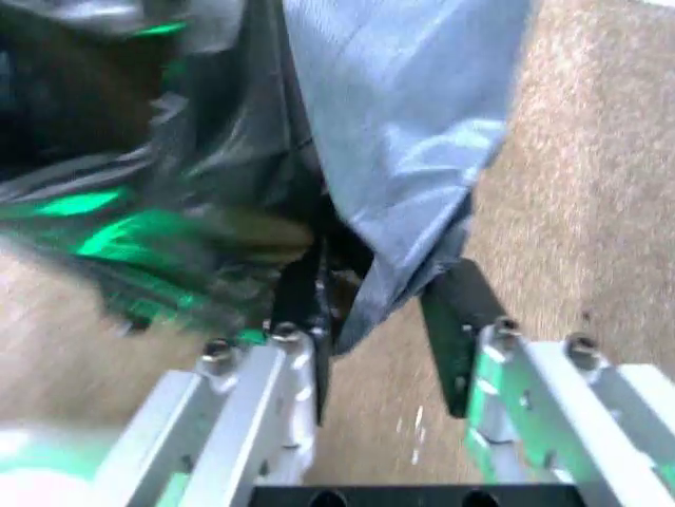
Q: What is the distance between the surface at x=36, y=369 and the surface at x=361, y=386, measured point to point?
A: 353mm
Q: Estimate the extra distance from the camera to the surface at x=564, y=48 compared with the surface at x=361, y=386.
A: 75mm
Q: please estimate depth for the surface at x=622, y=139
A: 396mm
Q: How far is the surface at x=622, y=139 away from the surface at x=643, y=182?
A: 43mm
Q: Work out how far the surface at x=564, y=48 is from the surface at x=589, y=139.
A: 96mm
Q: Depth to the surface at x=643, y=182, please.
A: 384mm
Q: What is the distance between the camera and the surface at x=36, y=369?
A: 371mm
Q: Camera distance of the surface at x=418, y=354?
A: 350mm
